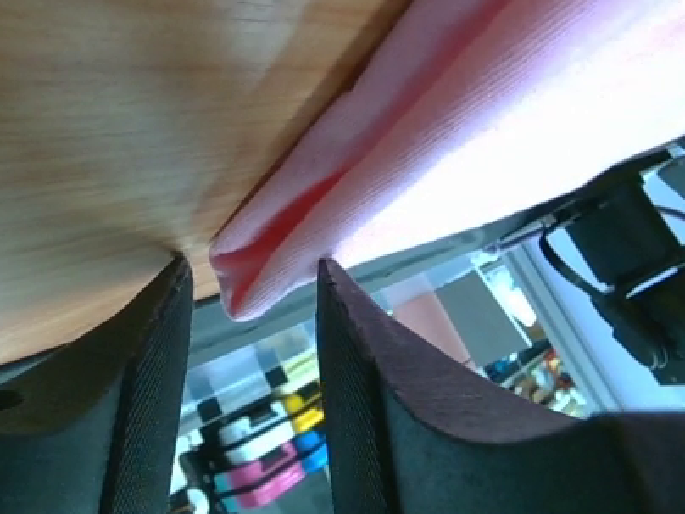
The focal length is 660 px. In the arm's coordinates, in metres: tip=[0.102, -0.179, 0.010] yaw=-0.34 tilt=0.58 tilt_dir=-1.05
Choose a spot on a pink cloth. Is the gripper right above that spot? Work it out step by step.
Pink cloth: pixel (607, 12)
Where the gripper would land: (250, 268)
Offset right in the image ≈ 0.043 m
Offset up in the image ≈ 0.081 m
Image right, in the arm's axes = (cos(yaw), sin(yaw)) = (cos(-0.34), sin(-0.34)) = (0.943, -0.333)
Image up, in the arm's axes = (-sin(yaw), cos(yaw)) = (0.333, 0.943)
Move = offset right · image right + offset up · image up = 0.043 · (0.943, -0.333) + 0.081 · (0.333, 0.943) = (0.068, 0.062) m
Goal = tip + move = (0.102, -0.179) + (0.068, 0.062) = (0.170, -0.117) m
Distance to move = √(0.068² + 0.062²) = 0.092 m
Lined up (within 0.02 m)? 0.092 ≥ 0.02, so no
